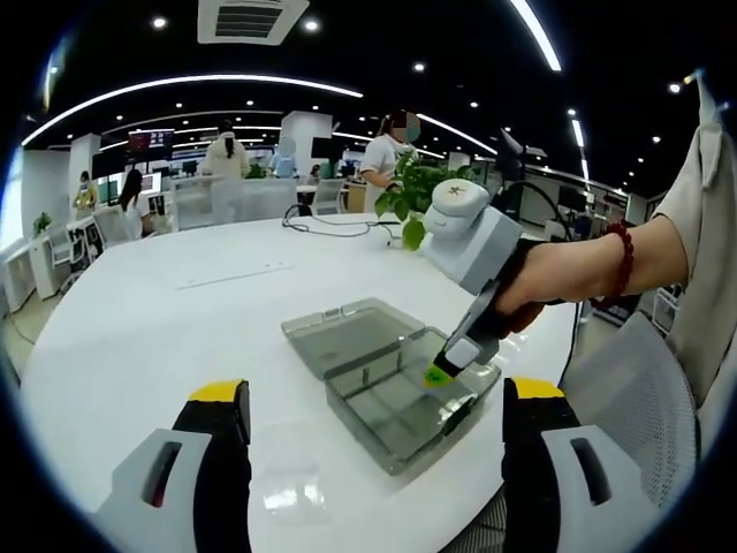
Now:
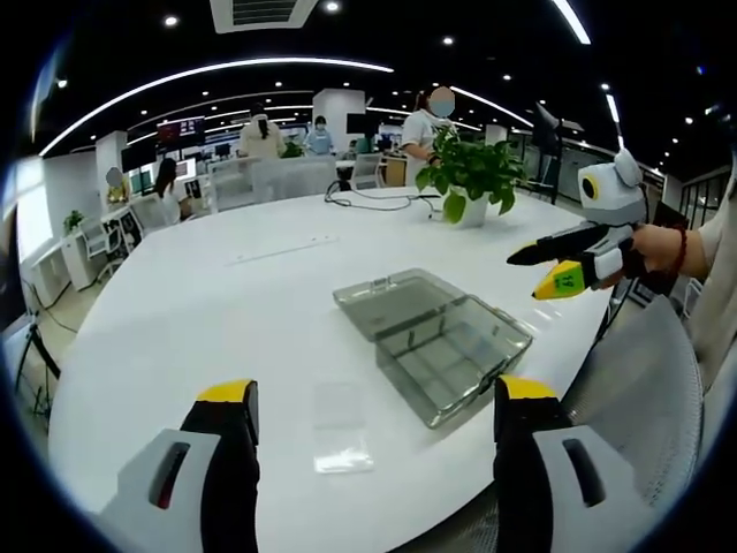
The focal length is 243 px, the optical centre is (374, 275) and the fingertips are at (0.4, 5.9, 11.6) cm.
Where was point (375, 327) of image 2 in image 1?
[327, 364]
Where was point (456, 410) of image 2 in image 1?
[419, 454]
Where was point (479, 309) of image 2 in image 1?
[440, 342]
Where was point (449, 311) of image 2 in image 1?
[407, 345]
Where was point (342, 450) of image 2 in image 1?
[296, 497]
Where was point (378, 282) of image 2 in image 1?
[330, 313]
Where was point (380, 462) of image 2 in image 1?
[337, 512]
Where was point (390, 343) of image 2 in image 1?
[341, 383]
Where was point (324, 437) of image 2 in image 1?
[275, 482]
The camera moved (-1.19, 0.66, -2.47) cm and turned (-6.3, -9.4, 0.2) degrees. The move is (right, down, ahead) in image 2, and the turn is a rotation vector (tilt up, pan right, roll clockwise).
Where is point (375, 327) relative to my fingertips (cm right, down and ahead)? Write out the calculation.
Same point in image 1: (327, 364)
Lens distortion: small
Corrected for the turn = (327, 364) rotated by (6.3, 9.4, -0.2) degrees = (369, 334)
Disparity in y = 334 - 327 = 7 px, too small to triangulate
Depth ≈ 29.1 cm
Right of the camera ≈ 0.2 cm
Down from the camera ≈ 6.4 cm
Offset = (right, down, depth) - fingertips = (0.2, 6.4, 29.1) - (0.4, 5.9, 11.6) = (-0.2, 0.5, 17.5) cm
Between the fingers? no
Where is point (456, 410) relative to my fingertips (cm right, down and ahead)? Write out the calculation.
Same point in image 1: (419, 454)
Lens distortion: too large to triangulate
Depth ≈ 19.8 cm
Right of the camera ≈ 7.9 cm
Down from the camera ≈ 13.0 cm
Offset = (right, down, depth) - fingertips = (7.9, 13.0, 19.8) - (0.4, 5.9, 11.6) = (7.5, 7.1, 8.2) cm
Between the fingers? no
